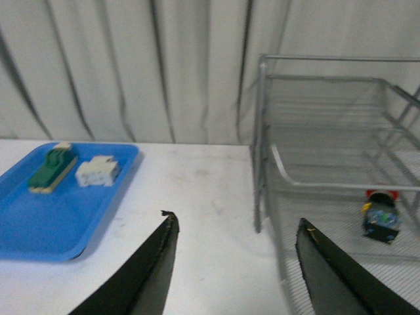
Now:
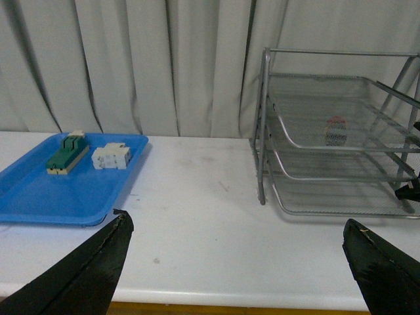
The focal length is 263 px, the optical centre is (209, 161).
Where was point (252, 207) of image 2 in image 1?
[246, 236]
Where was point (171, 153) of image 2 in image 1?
[163, 166]
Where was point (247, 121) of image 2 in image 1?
[247, 128]
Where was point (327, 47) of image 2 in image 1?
[338, 47]
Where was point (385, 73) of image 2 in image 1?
[406, 75]
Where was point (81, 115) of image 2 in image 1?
[69, 123]
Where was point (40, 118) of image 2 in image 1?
[27, 126]
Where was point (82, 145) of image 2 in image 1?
[68, 158]
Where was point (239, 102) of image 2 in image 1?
[238, 108]
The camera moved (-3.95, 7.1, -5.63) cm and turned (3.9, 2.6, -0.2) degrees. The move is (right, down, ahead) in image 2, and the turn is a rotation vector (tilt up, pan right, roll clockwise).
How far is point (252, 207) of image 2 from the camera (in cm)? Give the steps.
Same point in image 1: (246, 236)
Lens distortion: small
Corrected for the turn = (246, 236) rotated by (-3.9, -2.6, 0.2) degrees = (234, 255)
Disparity in y = 255 - 207 = 48 px
Pixels from centre = 255 - 161 = 94 px
Depth = (focal length * move down - pixels from centre * move ahead) / disparity = (263 * 7.1 - 94 * (-5.63)) / 48 = (1867.3 - (-529.22)) / 48 = 2396.52 / 48 = 49.9 cm
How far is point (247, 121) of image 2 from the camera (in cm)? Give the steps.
Same point in image 1: (247, 128)
Lens distortion: small
Corrected for the turn = (247, 128) rotated by (-3.9, -2.6, 0.2) degrees = (235, 146)
Disparity in y = 146 - 121 = 25 px
Pixels from centre = 146 - 161 = -15 px
Depth = (focal length * move down - pixels from centre * move ahead) / disparity = (263 * 7.1 - (-15) * (-5.63)) / 25 = (1867.3 - 84.45) / 25 = 1782.85 / 25 = 71.3 cm
